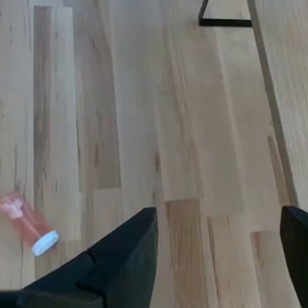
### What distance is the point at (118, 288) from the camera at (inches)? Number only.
2.6

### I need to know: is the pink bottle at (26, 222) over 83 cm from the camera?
nope

